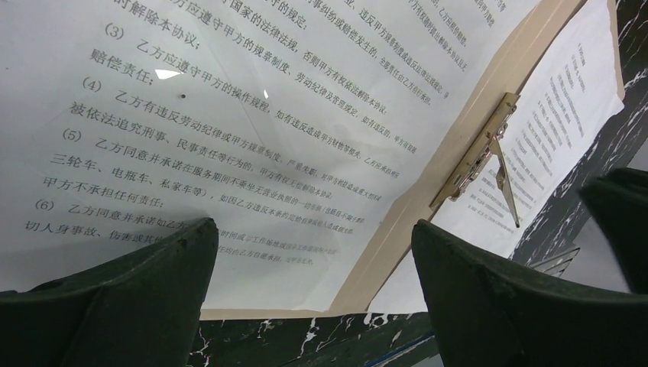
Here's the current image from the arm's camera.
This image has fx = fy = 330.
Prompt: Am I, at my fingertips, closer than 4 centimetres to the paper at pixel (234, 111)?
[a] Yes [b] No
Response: [b]

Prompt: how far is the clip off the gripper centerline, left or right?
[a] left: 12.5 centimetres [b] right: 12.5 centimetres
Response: [b]

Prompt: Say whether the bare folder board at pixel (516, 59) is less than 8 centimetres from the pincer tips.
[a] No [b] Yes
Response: [a]

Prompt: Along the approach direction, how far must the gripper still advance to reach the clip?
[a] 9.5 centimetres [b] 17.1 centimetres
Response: [a]

